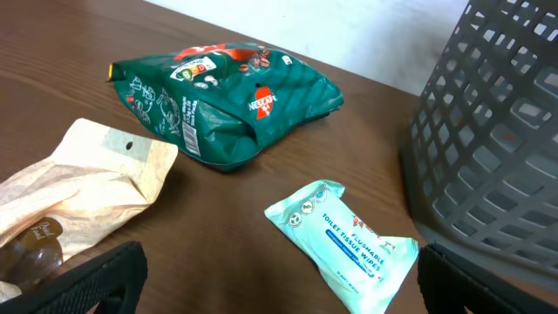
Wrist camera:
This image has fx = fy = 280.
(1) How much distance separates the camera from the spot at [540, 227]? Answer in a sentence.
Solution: In camera coordinates, the spot at [540, 227] has a depth of 23.1 cm.
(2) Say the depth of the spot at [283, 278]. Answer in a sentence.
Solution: Relative to the camera, the spot at [283, 278] sits at a depth of 23.7 cm.
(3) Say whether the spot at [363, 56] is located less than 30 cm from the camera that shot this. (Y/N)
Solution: N
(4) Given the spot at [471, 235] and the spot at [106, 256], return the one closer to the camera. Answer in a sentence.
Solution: Weighing the spot at [471, 235] against the spot at [106, 256] for camera distance, the nearer is the spot at [106, 256].
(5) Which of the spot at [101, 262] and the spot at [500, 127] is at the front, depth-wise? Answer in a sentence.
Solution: Checking the spot at [101, 262] against the spot at [500, 127], the one with less depth is the spot at [101, 262].
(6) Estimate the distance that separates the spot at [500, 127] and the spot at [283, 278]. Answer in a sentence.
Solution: Taking depth into account, the spot at [500, 127] and the spot at [283, 278] are 21.1 cm apart.
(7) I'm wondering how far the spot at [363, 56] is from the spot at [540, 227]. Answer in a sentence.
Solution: The 3D distance between the spot at [540, 227] and the spot at [363, 56] comes to 43.5 cm.
